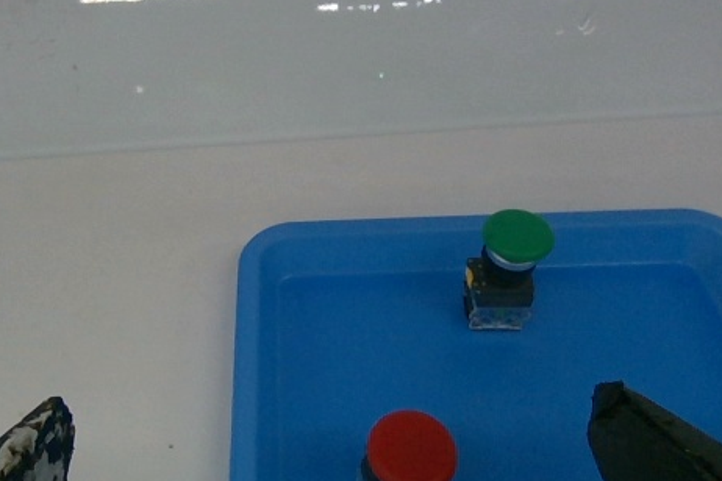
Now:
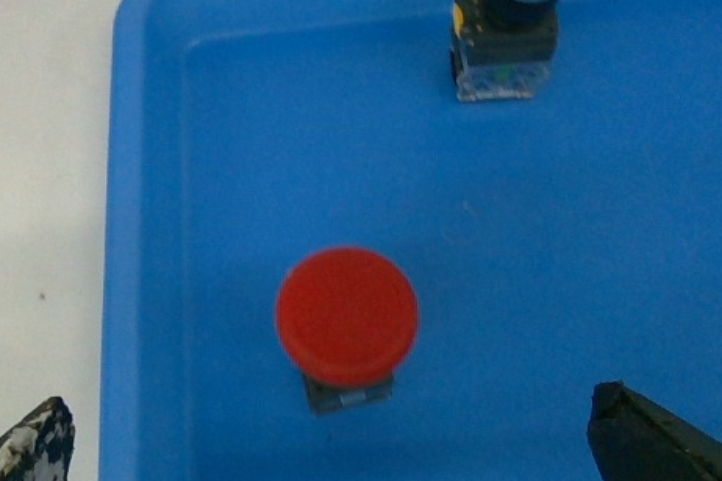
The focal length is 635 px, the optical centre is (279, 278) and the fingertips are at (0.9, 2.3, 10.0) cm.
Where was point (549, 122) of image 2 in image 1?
[532, 346]
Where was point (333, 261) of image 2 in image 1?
[403, 416]
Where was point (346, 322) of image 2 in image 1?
[412, 454]
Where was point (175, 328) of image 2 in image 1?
[274, 474]
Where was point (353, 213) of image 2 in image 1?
[401, 399]
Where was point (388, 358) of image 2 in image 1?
[439, 480]
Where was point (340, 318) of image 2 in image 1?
[409, 451]
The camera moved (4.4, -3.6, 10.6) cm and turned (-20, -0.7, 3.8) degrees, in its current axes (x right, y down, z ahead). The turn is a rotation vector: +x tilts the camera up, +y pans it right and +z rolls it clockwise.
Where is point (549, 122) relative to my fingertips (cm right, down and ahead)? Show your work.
In image 1: (532, 346)
Lens distortion: small, but the shift is too small to rely on once the turn is undone
Estimated depth ≈ 26.2 cm
Right of the camera ≈ 11.3 cm
Down from the camera ≈ -6.5 cm
From the fingertips = (right, down, depth) - fingertips = (11.3, -6.5, 26.2) - (0.9, 2.3, 10.0) = (10.4, -8.8, 16.2) cm
Is that point where the fingertips would close? no
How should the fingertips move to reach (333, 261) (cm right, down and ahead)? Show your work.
In image 1: (403, 416)
Lens distortion: small
With the camera's turn undone = (403, 416) rotated by (20, 0.7, -3.8) degrees = (411, 183)
Shift in x = 411 - 333 = 78 px
Pixels from centre = 411 - 279 = 132 px
Depth = (focal length × move right - pixels from centre × move ahead) / shift = (635 × 4.4 - 132 × 10.6) / 78 = (2794 - 1399.2) / 78 = 1394.8 / 78 = 17.9 cm
Right of the camera = (x - centre x) × depth / focal length = (333 - 279) × 17.9 / 635 = 1.5 cm
Down from the camera = (y - centre y) × depth / focal length = (261 - 278) × 17.9 / 635 = -0.5 cm
From the fingertips = (right, down, depth) - fingertips = (1.5, -0.5, 17.9) - (0.9, 2.3, 10.0) = (0.6, -2.8, 7.9) cm
Is that point where the fingertips would close? no
